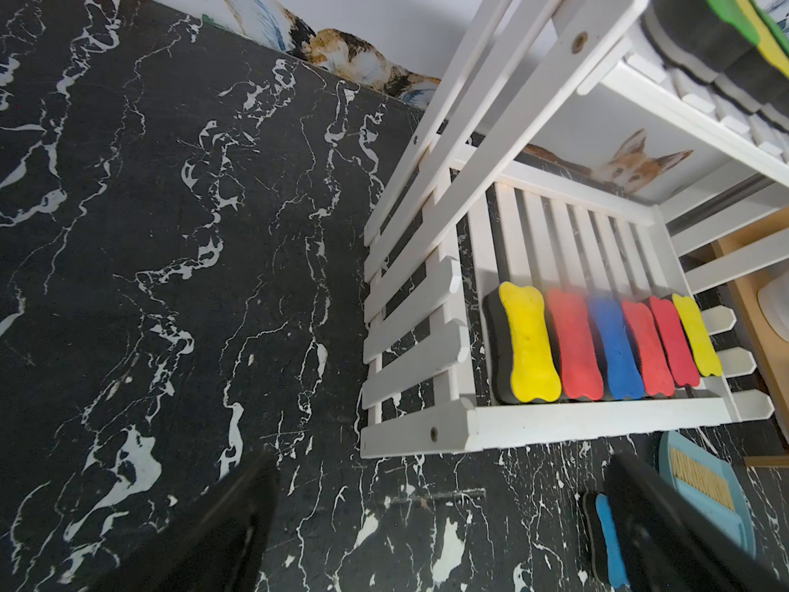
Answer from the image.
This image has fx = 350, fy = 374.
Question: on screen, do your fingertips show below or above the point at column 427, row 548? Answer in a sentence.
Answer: The fingertips appear above the point at column 427, row 548 in the picture.

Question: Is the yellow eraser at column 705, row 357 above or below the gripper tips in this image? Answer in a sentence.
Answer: The yellow eraser at column 705, row 357 appears above the gripper tips in the image.

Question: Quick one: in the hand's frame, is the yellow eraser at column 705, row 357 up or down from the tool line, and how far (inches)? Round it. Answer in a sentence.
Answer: The up/down move of the end effector in its own frame that lines it up with the yellow eraser at column 705, row 357 is 4 inches down.

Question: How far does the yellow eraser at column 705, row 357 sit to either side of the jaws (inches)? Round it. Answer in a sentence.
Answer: With respect to the gripper tips, the lateral displacement of the yellow eraser at column 705, row 357 is 9 inches to the right.

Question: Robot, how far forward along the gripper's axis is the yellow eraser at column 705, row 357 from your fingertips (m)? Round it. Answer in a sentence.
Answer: The approach-axis offset between the TCP and the yellow eraser at column 705, row 357 is 0.17 meters.

